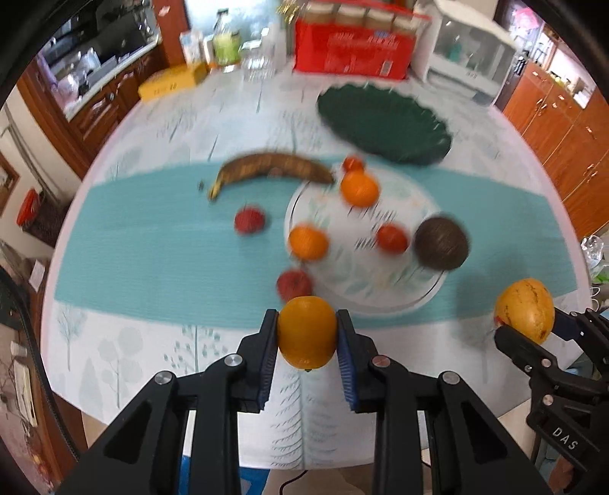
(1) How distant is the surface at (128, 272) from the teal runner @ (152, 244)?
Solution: approx. 0.049 m
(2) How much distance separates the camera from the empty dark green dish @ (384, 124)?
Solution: approx. 0.333 m
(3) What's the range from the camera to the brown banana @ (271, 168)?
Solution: approx. 0.264 m
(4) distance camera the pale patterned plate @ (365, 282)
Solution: approx. 0.230 m
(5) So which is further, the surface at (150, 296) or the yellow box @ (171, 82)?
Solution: the yellow box @ (171, 82)
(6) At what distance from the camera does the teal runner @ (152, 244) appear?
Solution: approx. 0.247 m
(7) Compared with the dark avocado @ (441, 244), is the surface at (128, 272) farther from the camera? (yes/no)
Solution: yes
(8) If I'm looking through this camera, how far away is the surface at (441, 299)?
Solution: approx. 0.222 m
